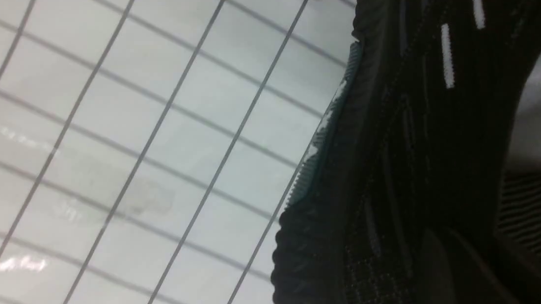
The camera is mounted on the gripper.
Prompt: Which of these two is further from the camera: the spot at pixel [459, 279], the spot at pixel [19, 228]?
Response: spot at pixel [19, 228]

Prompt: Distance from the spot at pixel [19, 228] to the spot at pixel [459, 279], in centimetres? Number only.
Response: 28.1

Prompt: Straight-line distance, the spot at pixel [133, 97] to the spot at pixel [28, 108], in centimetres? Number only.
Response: 6.3

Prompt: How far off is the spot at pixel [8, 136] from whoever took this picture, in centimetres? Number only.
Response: 28.4

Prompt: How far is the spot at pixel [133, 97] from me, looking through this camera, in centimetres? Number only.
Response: 29.3

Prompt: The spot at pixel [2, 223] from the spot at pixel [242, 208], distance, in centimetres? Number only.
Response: 15.1

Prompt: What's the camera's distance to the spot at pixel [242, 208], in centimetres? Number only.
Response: 30.7

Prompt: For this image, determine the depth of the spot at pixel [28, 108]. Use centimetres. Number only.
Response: 28.5

